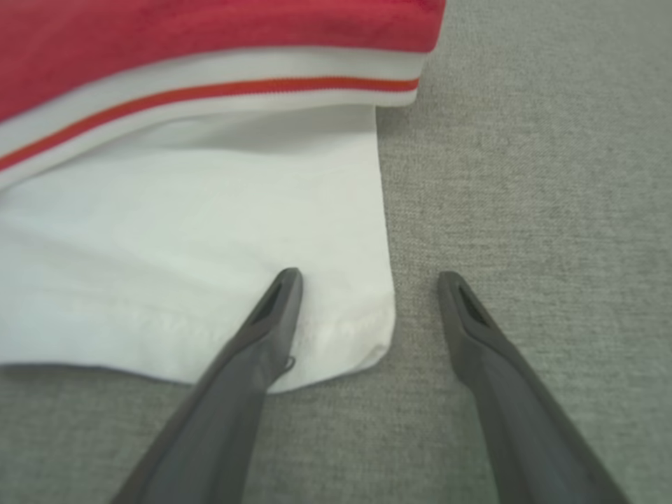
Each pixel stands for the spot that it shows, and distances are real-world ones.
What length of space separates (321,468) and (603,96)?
6.75 inches

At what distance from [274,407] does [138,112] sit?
0.313ft

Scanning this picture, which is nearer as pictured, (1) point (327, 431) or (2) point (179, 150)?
(1) point (327, 431)

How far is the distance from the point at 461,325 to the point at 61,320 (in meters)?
0.104

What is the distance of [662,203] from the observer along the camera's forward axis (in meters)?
0.107

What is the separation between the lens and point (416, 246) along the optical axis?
10.3 centimetres

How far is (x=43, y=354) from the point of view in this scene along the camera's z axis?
0.090 m

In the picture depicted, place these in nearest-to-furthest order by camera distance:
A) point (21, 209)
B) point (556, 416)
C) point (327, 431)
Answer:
point (556, 416) < point (327, 431) < point (21, 209)

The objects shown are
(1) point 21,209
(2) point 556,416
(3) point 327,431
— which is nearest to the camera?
(2) point 556,416

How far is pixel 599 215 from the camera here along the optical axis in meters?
0.105

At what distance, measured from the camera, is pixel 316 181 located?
0.115m

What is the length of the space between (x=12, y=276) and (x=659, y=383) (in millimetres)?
177

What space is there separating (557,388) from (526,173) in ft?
0.230

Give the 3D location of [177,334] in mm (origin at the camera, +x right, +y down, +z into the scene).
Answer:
(-41, 22, 92)

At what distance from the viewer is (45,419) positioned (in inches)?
3.39

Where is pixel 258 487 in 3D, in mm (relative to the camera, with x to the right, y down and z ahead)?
(-17, 52, 77)

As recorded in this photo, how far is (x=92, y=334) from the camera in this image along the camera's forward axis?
9.3 cm

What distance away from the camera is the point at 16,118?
9.9cm

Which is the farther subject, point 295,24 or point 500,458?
point 295,24

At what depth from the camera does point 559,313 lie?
9.1cm

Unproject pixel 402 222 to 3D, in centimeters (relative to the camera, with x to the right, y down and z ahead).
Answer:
(2.1, -0.9, 10.7)

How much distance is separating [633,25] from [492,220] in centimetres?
17.3

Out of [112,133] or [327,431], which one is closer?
[327,431]
